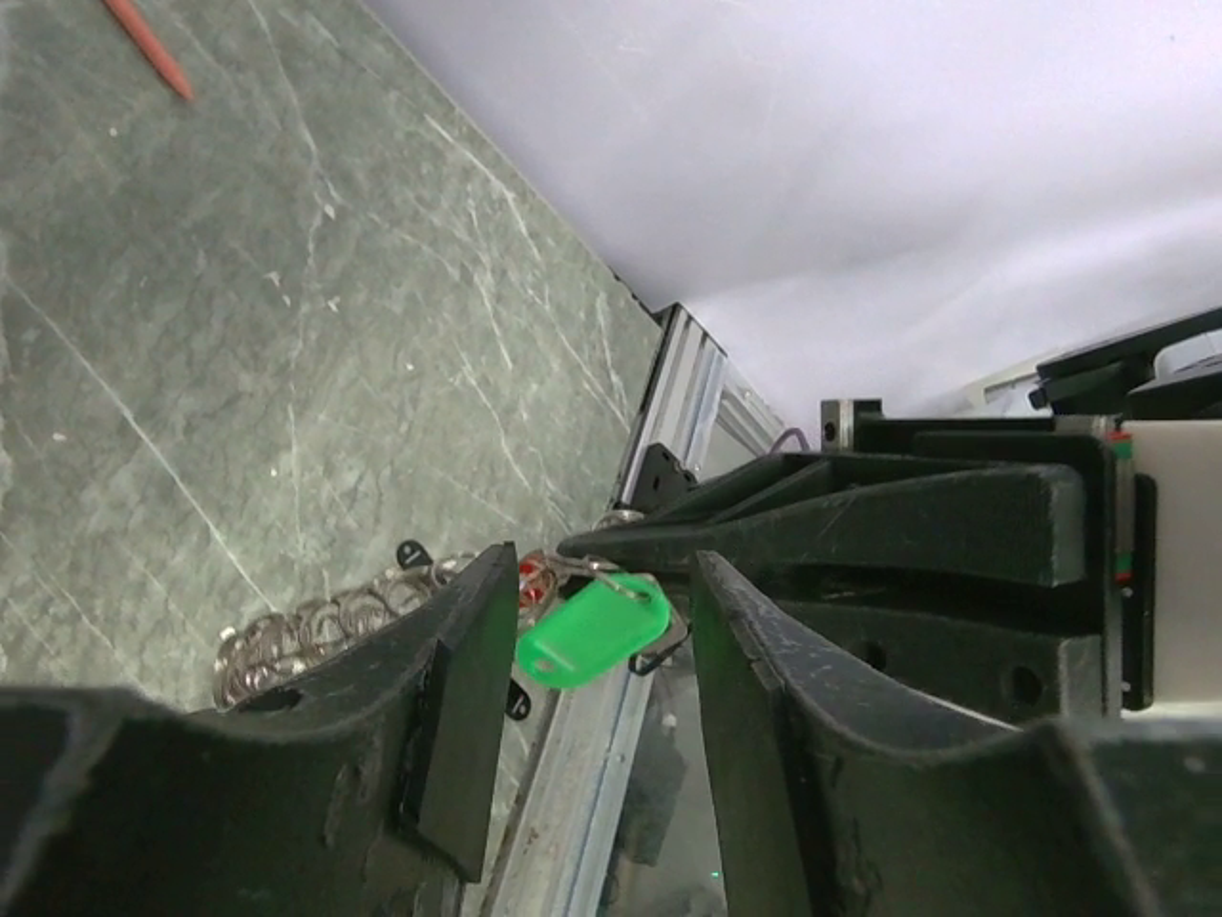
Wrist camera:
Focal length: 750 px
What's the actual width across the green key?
0.021 meters

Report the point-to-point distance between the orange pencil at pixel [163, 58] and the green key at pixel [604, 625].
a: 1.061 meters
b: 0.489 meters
b

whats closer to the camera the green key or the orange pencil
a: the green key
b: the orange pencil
a

